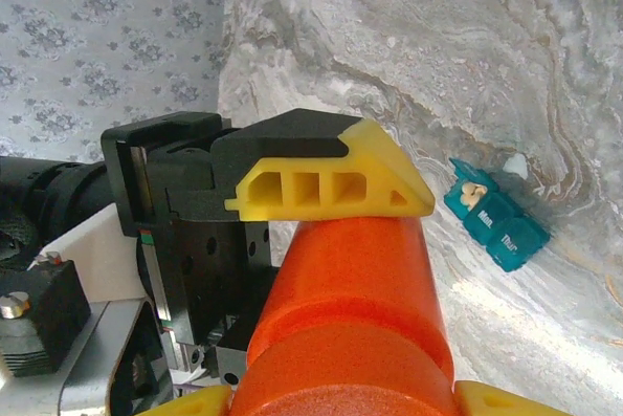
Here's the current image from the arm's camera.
Is the gripper's horizontal pixel coordinate smaller or larger than the white pill at (472,195)'s, when x is measured from the right edge of the camera image? larger
From the camera's view, to sweep the white pill at (472,195) away from the gripper, do you sweep to the left? no
To approach the containers at (501,218), should a gripper at the image's centre head left or right in the picture? right
